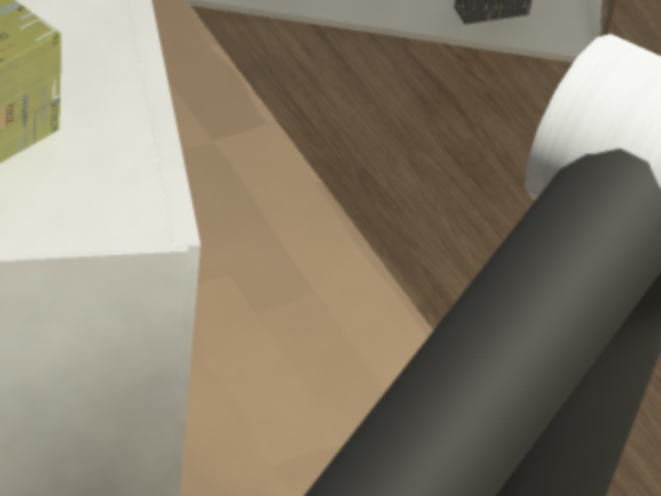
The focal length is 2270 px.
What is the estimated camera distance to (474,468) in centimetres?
87.2

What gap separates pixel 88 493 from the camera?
1.370 metres

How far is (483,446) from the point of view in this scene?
0.875m

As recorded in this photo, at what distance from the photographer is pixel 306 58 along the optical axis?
277.0 centimetres
